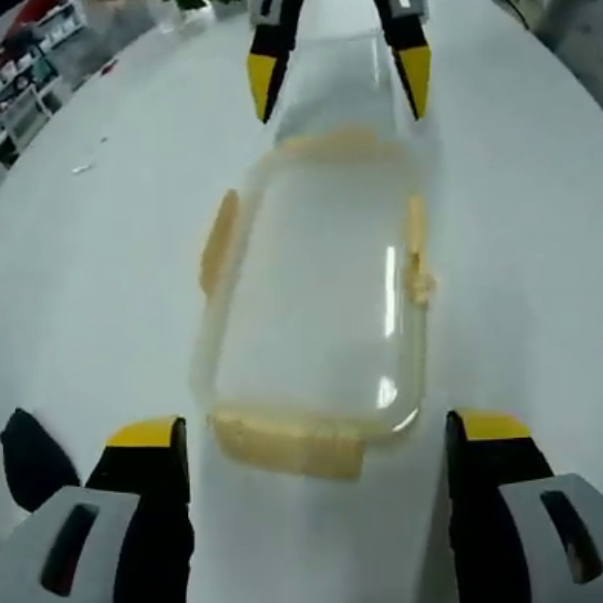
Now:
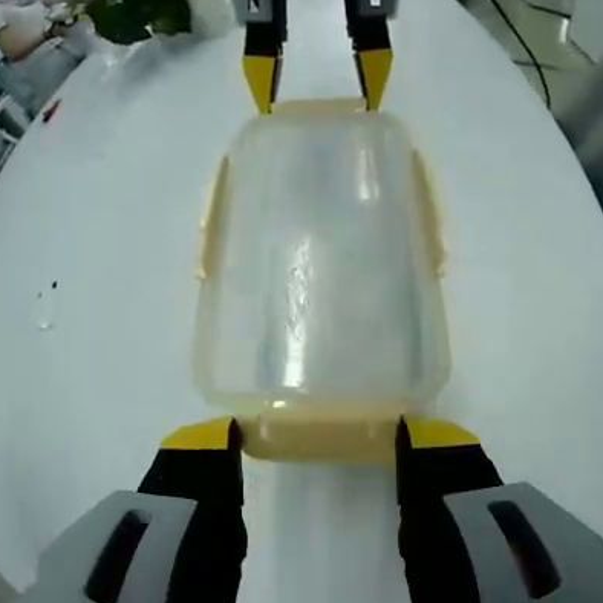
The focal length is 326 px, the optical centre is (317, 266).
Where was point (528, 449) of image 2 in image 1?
[531, 179]
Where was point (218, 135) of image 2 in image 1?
hidden
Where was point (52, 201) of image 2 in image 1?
[111, 103]
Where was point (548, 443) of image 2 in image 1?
[552, 180]
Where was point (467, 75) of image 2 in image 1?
[459, 11]
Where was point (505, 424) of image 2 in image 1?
[499, 156]
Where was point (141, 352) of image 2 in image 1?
[175, 144]
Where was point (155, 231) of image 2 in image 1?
[205, 87]
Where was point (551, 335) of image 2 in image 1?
[530, 115]
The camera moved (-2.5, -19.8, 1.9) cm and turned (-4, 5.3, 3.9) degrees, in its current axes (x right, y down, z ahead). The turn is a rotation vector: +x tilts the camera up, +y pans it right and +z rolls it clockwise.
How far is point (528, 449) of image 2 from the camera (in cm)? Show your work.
Same point in image 1: (531, 179)
Lens distortion: too large to triangulate
Depth ≈ 15.7 cm
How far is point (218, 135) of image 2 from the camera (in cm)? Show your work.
Same point in image 1: hidden, so can't triangulate
Depth ≈ 33.8 cm
